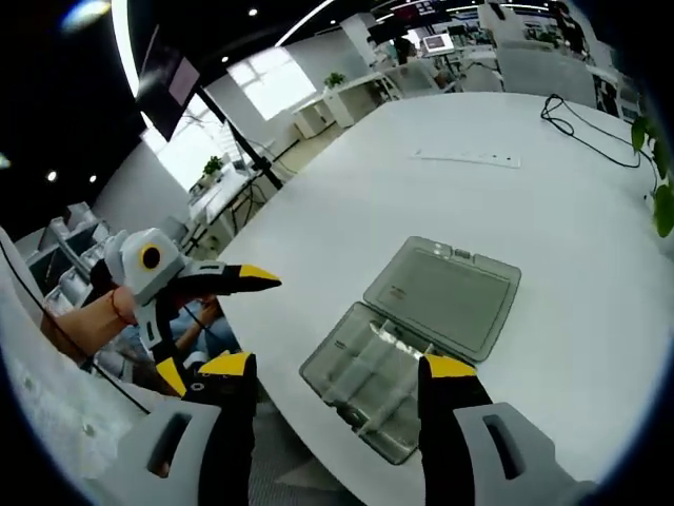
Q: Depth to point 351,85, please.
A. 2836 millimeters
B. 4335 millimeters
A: A
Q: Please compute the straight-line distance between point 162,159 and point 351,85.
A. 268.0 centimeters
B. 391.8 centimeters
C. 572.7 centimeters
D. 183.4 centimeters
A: B
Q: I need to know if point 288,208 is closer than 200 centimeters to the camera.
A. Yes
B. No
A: A
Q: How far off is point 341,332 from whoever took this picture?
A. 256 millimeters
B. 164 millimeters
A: A
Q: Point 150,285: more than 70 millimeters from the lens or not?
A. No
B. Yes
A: B
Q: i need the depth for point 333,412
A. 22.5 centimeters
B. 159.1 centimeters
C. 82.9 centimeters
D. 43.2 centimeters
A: A
